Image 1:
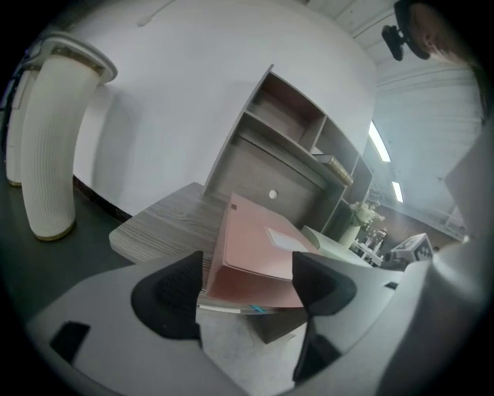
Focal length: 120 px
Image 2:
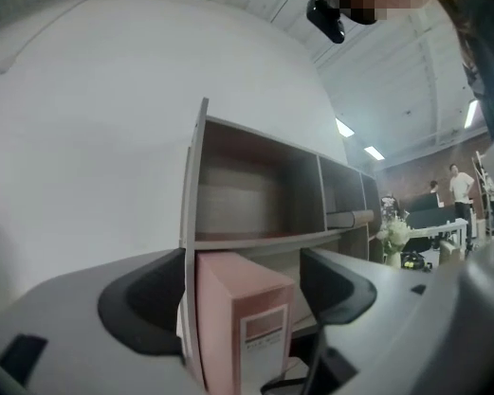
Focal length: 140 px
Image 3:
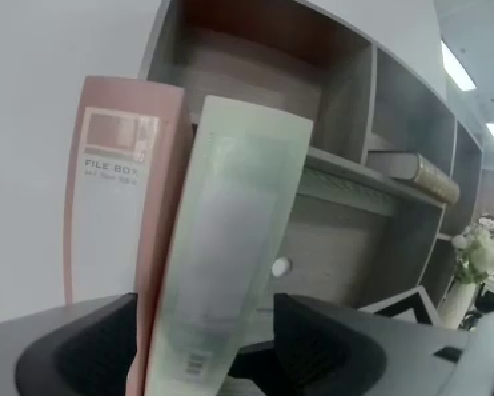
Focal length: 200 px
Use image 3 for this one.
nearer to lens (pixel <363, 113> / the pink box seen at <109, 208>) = pink box seen at <109, 208>
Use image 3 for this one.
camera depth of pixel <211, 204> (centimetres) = 10.1
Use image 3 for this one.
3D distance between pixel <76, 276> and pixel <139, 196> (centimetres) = 6.9
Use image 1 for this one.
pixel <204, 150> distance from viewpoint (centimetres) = 48.9
